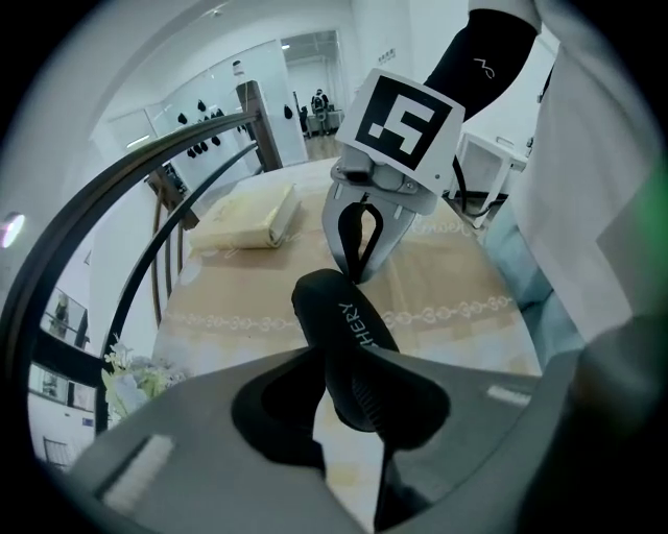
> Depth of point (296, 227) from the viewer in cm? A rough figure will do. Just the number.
28
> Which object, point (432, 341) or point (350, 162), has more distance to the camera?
point (432, 341)
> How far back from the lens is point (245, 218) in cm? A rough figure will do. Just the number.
25
